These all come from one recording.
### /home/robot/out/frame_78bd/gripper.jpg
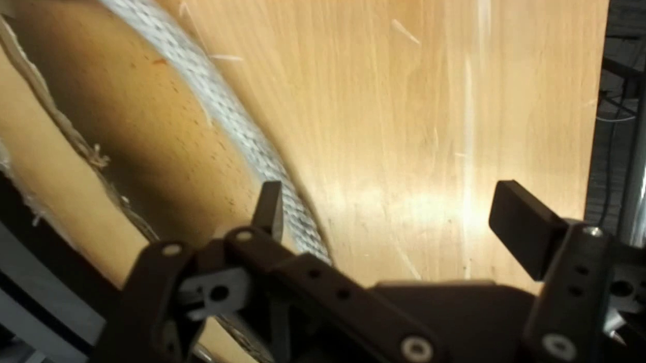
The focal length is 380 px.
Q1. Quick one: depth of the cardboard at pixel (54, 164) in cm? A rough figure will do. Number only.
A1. 19

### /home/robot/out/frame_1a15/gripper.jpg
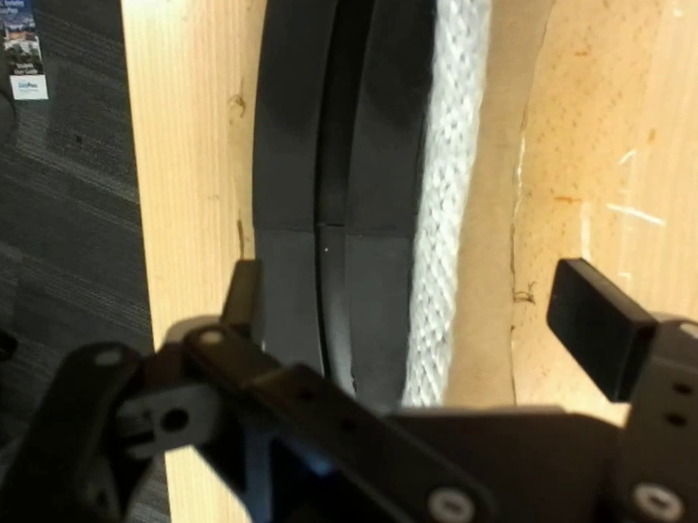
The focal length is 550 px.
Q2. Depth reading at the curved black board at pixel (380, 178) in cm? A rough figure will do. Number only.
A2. 19

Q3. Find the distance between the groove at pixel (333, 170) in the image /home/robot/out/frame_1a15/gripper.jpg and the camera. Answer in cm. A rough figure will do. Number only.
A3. 19

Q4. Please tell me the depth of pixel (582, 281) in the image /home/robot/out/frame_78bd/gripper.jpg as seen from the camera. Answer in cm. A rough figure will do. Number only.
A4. 9

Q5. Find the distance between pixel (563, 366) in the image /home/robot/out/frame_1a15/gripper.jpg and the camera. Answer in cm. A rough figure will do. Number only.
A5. 31

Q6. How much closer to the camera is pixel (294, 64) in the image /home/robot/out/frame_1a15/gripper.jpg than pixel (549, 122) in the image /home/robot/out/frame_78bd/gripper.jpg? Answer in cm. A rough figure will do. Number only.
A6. 3

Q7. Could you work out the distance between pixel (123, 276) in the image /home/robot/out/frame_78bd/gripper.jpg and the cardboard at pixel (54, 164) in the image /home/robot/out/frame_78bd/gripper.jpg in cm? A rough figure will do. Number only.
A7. 8

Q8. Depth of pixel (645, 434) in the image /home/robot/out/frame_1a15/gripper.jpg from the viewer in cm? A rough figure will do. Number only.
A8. 8

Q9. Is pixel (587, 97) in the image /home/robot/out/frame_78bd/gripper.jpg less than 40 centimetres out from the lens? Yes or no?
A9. Yes

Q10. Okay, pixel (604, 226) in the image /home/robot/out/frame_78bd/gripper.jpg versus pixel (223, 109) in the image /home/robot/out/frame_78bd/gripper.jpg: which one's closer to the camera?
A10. pixel (223, 109) in the image /home/robot/out/frame_78bd/gripper.jpg

